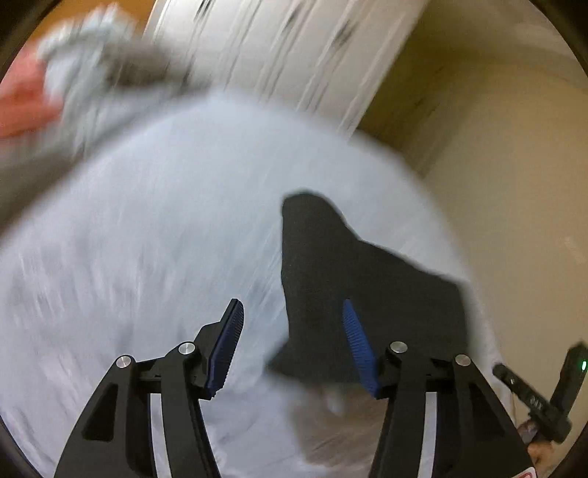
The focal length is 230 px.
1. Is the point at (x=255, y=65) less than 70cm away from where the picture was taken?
No
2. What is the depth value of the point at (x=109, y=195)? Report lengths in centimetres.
31.6cm
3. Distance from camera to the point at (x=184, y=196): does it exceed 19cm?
Yes
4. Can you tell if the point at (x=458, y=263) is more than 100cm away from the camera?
No
